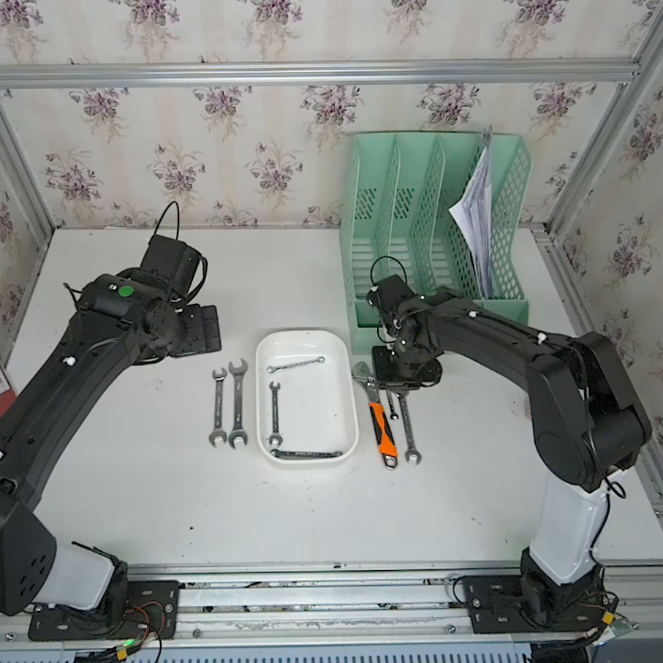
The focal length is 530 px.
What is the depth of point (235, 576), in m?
0.78
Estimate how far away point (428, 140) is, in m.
1.03
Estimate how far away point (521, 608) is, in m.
0.73
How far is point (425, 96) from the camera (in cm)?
104.6
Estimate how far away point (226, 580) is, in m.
0.78
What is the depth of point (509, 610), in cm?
74.2
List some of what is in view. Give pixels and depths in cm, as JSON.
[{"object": "large silver combination wrench", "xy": [239, 436], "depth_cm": 91.0}, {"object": "white plastic storage tray", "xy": [305, 409], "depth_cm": 94.8}, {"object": "small silver wrench", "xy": [218, 433], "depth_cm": 91.5}, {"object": "orange handled adjustable wrench", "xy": [386, 444], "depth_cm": 90.2}, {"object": "silver open end wrench", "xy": [412, 452], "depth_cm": 89.4}, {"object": "thin silver wrench", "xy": [275, 437], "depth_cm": 90.4}]
